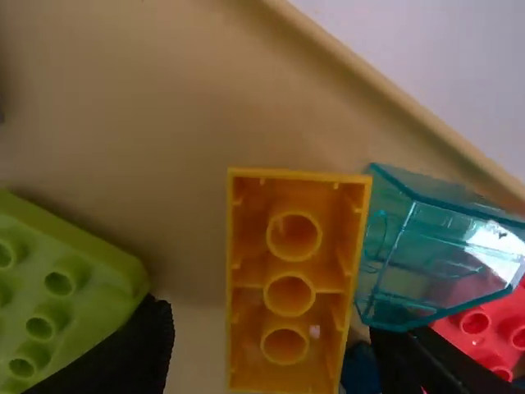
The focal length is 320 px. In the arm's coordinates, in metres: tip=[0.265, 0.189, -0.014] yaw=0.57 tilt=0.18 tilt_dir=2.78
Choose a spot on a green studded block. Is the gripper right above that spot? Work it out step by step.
Green studded block: at (90, 254)
Where the gripper would land: (271, 316)
Error right in the picture ≈ -0.047 m
Error up in the picture ≈ 0.023 m
Picture right, in the arm's axes = (cos(yaw), sin(yaw)) = (cos(0.57), sin(0.57)) = (0.842, 0.540)
Picture up, in the arm's axes = (-sin(yaw), cos(yaw)) = (-0.540, 0.842)
Move = error right × picture right + error up × picture up = -0.047 × (0.842, 0.540) + 0.023 × (-0.540, 0.842) = (-0.052, -0.006) m
Goal = tip + move = (0.265, 0.189) + (-0.052, -0.006) = (0.213, 0.183) m
Length of the move = √((-0.052)² + (-0.006)²) = 0.052 m
Lined up (within 0.02 m)? 0.052 ≥ 0.02, so no
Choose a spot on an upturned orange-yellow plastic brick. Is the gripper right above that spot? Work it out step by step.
Upturned orange-yellow plastic brick: at (289, 253)
Where the gripper would land: (271, 316)
Error right in the picture ≈ 0.006 m
Error up in the picture ≈ 0.028 m
Picture right, in the arm's axes = (cos(yaw), sin(yaw)) = (cos(0.57), sin(0.57)) = (0.842, 0.540)
Picture up, in the arm's axes = (-sin(yaw), cos(yaw)) = (-0.540, 0.842)
Move = error right × picture right + error up × picture up = 0.006 × (0.842, 0.540) + 0.028 × (-0.540, 0.842) = (-0.010, 0.027) m
Goal = tip + move = (0.265, 0.189) + (-0.010, 0.027) = (0.255, 0.216) m
Length of the move = √((-0.010)² + 0.027²) = 0.029 m
Lined up (within 0.02 m)? 0.029 ≥ 0.02, so no
